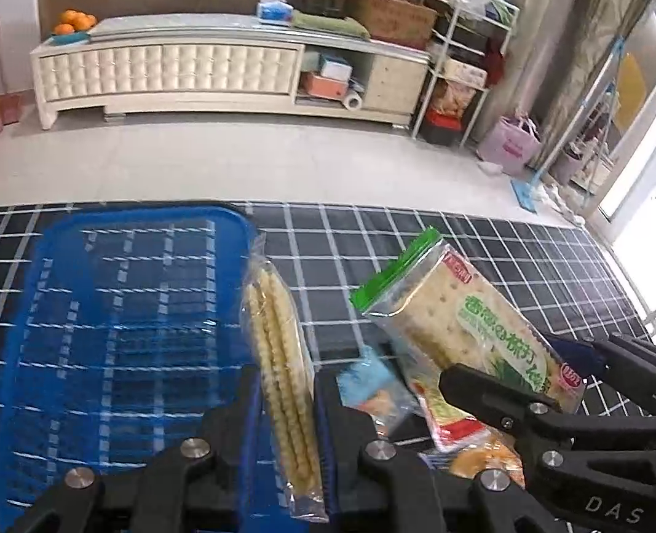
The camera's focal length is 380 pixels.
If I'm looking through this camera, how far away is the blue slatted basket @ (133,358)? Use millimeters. 315mm
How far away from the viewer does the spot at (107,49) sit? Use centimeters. 111.2cm
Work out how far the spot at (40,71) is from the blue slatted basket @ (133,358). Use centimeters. 152.3cm
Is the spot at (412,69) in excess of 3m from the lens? No
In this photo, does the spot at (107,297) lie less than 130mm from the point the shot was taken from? No
